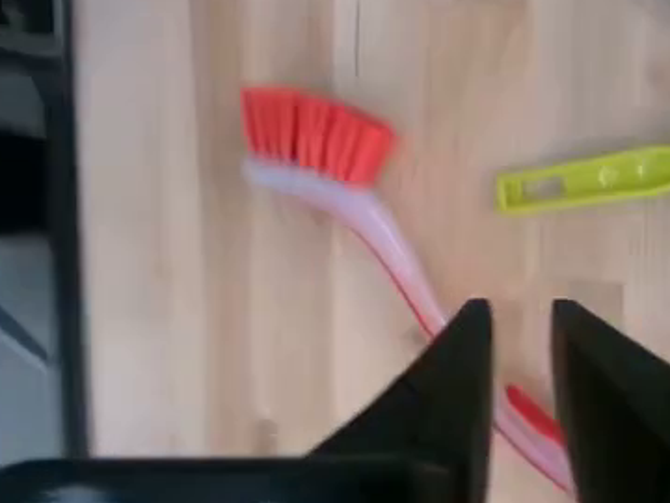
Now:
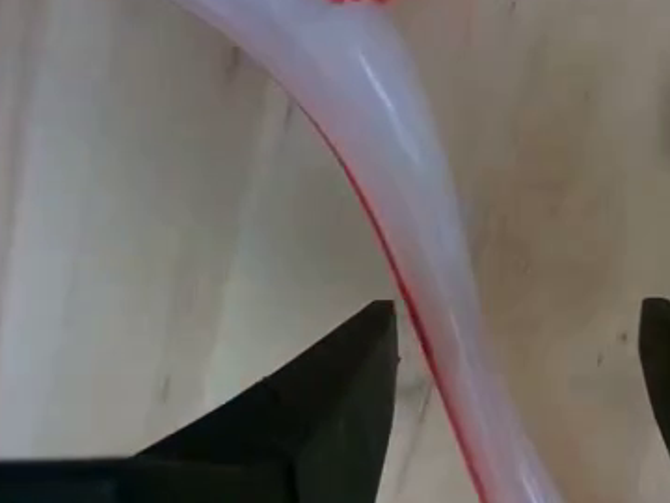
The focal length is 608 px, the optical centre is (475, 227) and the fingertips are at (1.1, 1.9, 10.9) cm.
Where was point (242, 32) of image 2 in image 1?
[326, 208]
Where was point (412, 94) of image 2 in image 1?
[392, 214]
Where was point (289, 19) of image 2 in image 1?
[340, 200]
